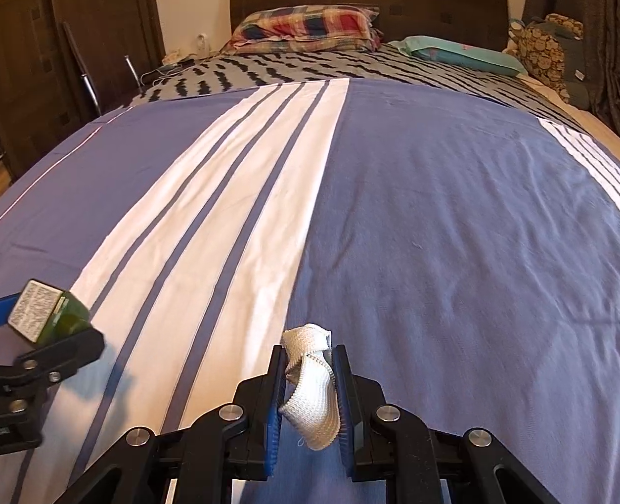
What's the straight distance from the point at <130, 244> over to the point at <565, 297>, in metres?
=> Around 0.364 m
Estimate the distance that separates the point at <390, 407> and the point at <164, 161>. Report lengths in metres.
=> Around 0.391 m
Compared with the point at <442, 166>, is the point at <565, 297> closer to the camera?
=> Yes
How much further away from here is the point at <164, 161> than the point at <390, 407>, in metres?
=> Around 0.283 m
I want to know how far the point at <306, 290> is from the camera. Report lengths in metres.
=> Around 0.186 m
